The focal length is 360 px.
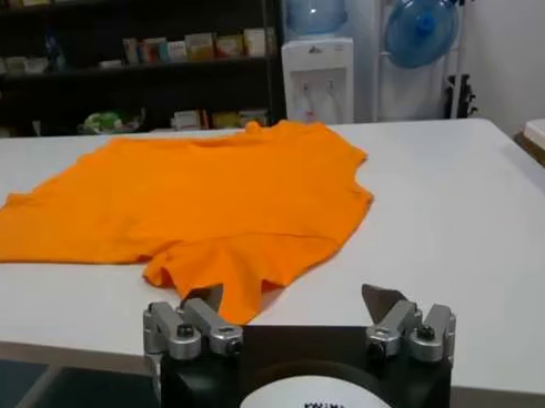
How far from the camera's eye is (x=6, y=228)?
1.615 feet

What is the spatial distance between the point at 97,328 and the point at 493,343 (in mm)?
316

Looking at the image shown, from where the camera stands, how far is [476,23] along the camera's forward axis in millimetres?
1663

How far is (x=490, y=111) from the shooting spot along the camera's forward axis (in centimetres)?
182.7

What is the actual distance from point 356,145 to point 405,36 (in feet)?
3.288

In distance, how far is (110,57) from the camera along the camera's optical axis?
6.755ft

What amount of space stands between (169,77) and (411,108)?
1.324m

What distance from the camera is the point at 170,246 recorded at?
40.4cm

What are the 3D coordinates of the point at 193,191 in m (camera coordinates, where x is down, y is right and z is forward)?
(-0.019, -0.117, 0.543)

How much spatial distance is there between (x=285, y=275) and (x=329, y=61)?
134.8cm

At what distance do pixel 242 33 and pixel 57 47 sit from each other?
3.196 feet

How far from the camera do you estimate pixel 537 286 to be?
301 millimetres

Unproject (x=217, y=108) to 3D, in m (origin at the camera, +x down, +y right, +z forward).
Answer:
(-0.540, -0.312, 2.051)

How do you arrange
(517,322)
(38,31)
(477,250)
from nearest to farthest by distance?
(517,322)
(477,250)
(38,31)

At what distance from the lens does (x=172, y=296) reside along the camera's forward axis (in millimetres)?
340

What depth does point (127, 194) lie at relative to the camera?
21.75 inches

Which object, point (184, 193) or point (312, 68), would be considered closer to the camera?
point (184, 193)

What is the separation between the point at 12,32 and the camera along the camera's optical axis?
2.091 meters

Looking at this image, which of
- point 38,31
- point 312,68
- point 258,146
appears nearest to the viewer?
point 258,146

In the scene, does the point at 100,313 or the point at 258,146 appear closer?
the point at 100,313

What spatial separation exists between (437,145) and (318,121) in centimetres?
109.4

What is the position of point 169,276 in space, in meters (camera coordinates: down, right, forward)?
(0.070, -0.099, 0.349)

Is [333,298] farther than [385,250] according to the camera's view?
No
